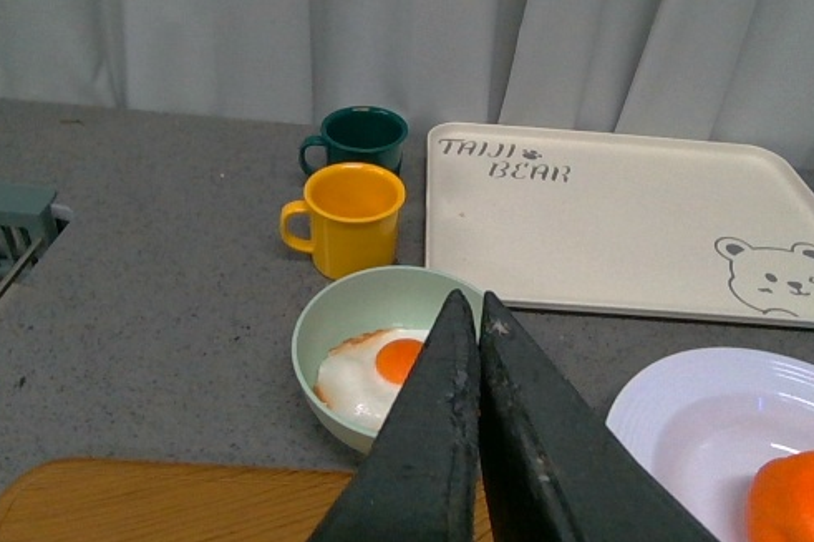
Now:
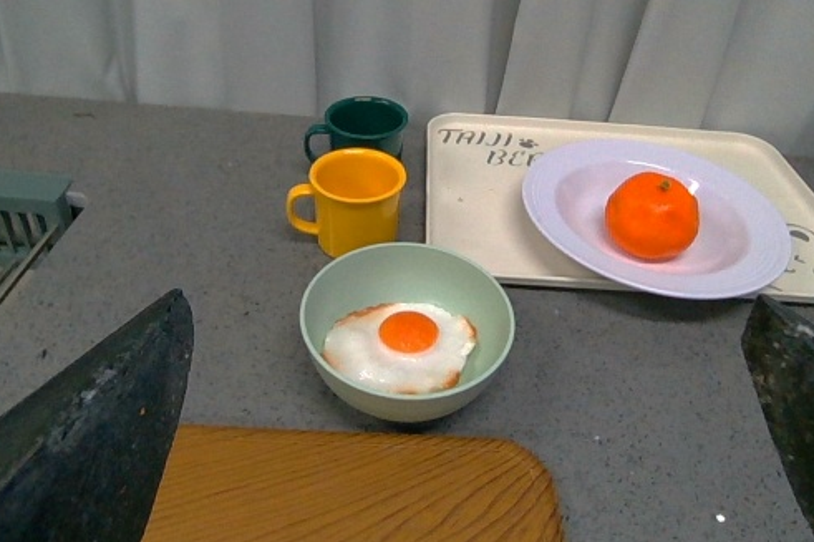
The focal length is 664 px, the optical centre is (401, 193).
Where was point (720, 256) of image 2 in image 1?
[730, 276]
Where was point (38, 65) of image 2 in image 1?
[25, 69]
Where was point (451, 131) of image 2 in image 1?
[452, 141]
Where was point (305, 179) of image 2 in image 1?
[300, 195]
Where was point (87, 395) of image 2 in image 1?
on the gripper
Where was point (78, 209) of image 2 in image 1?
[64, 223]
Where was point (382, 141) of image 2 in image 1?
[380, 154]
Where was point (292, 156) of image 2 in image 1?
[287, 167]
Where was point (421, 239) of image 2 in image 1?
[421, 258]
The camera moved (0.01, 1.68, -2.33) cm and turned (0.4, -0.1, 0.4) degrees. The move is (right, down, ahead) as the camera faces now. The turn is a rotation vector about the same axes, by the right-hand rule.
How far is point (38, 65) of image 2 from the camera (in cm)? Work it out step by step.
In image 1: (25, 69)
Lens distortion: small
Without the rotation = (25, 69) rotated by (-0.4, 0.1, -0.4) degrees = (26, 77)
Disparity in x = 26 - 38 = -12 px
Pixels from centre = 26 - 401 = -375 px
Depth = (focal length × move right - pixels from centre × move ahead) / disparity = (664 × 0.01 - (-375) × (-2.33)) / (-12) = (6.64 - 873.75) / (-12) = -867.11 / (-12) = 72.3 cm
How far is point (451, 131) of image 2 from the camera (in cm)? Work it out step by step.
In image 1: (452, 141)
Lens distortion: small
Without the rotation = (452, 141) rotated by (-0.4, 0.1, -0.4) degrees = (453, 145)
Disparity in y = 145 - 131 = 14 px
Pixels from centre = 145 - 193 = -48 px
Depth = (focal length × move down - pixels from centre × move ahead) / disparity = (664 × 1.68 - (-48) × (-2.33)) / 14 = (1115.52 - 111.84) / 14 = 1003.68 / 14 = 71.7 cm
